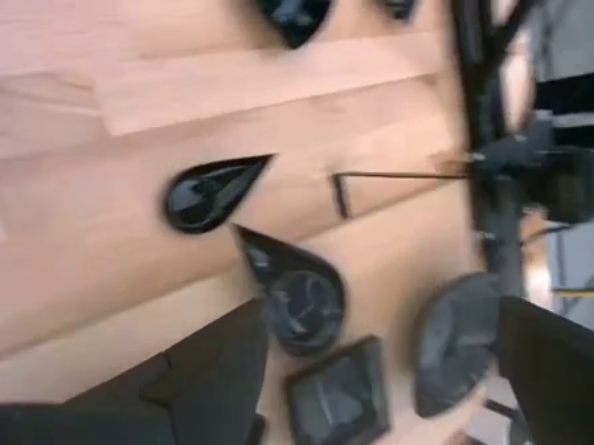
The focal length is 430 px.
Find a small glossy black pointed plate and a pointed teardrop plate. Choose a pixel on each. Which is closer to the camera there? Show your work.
Small glossy black pointed plate: at (208, 190), depth ~ 33.5 cm
Pointed teardrop plate: at (458, 326), depth ~ 28.5 cm
Comparison: 28.5 < 33.5
Closer to the camera: pointed teardrop plate
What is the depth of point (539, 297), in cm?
72.0
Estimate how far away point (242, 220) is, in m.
0.367
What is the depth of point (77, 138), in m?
0.285
